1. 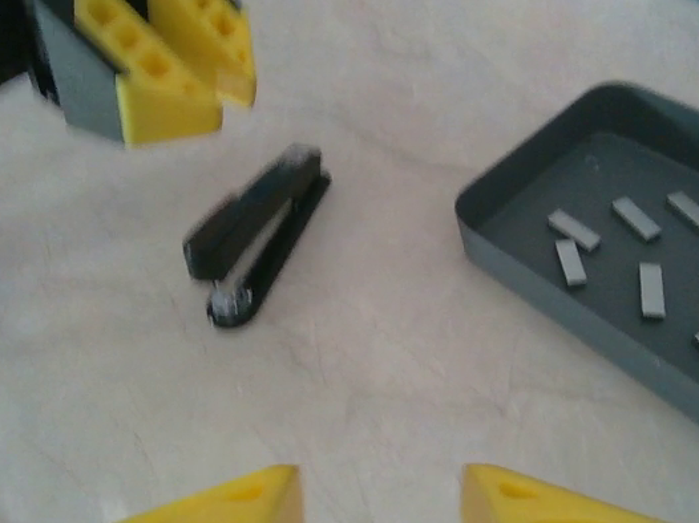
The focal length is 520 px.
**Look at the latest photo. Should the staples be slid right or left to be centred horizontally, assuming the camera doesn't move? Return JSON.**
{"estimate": "left"}

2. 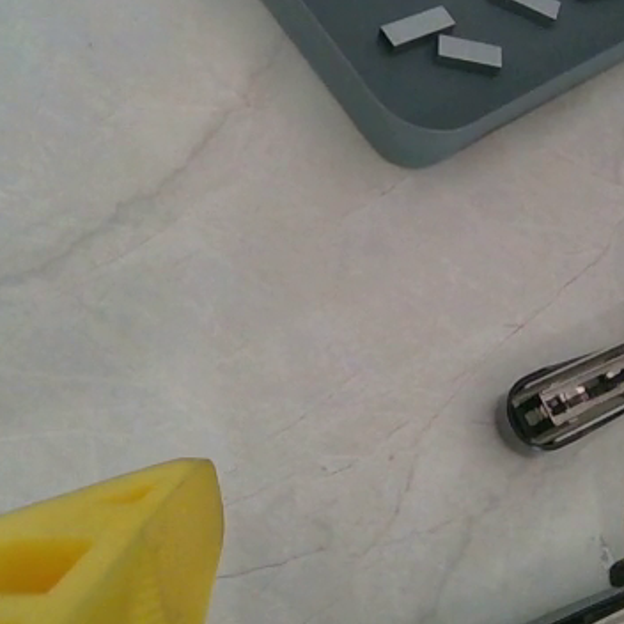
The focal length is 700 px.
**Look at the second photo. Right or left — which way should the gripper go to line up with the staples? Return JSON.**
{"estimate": "right"}

